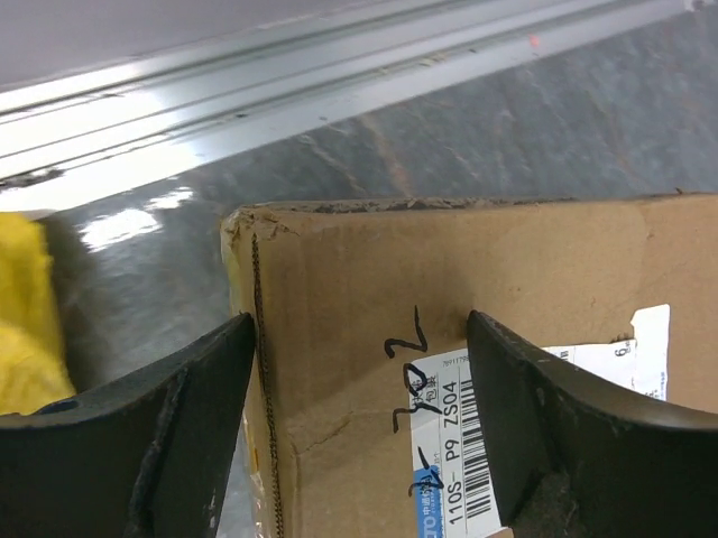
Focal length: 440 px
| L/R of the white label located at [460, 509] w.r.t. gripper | right |
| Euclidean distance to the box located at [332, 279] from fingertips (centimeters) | 2 |
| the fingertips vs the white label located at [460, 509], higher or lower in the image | higher |
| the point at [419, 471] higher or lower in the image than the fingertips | lower |
